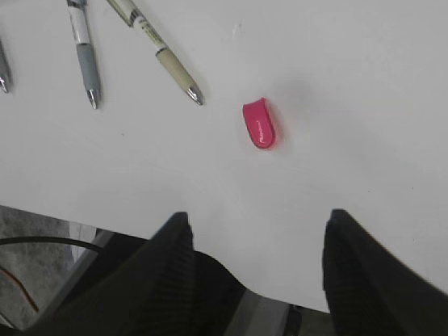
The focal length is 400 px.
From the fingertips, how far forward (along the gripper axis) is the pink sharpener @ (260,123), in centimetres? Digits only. 16.5
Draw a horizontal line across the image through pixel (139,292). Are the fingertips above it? yes
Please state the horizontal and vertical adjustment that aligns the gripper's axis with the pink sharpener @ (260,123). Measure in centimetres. 0.6 to the right, 3.5 down
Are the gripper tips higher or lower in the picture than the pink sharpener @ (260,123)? lower
